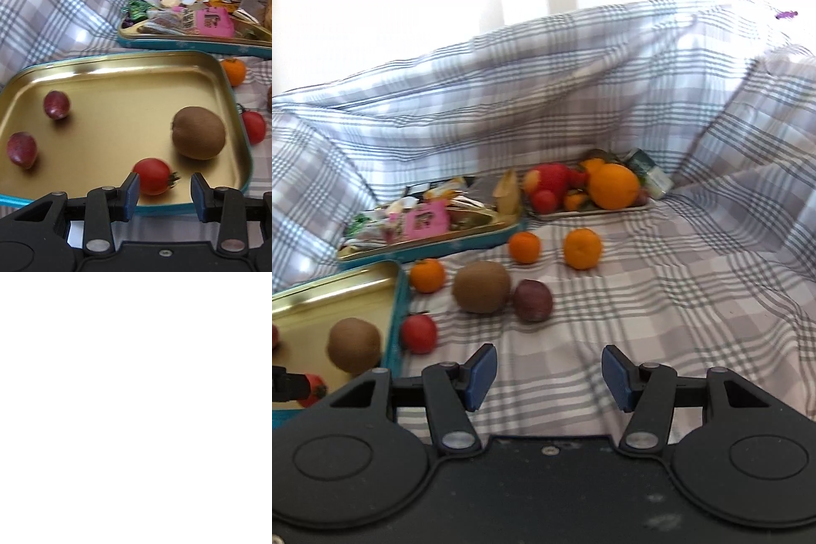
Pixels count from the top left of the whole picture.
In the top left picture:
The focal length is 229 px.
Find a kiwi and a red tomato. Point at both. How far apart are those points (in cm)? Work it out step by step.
Kiwi: pixel (199, 133), depth: about 20.5 cm
Red tomato: pixel (153, 176), depth: about 19.5 cm
Offset in the image plane: about 5.6 cm
Depth offset = 20.5 - 19.5 = 1.0 cm
Straight-line distance = sqrt(offset in the image plane^2 + depth offset^2) = sqrt(5.6^2 + 1.0^2) = 5.7 cm
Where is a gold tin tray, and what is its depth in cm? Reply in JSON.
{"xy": [109, 84], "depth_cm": 30.5}
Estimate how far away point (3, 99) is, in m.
0.264
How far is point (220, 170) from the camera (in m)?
0.222
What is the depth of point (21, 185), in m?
0.210
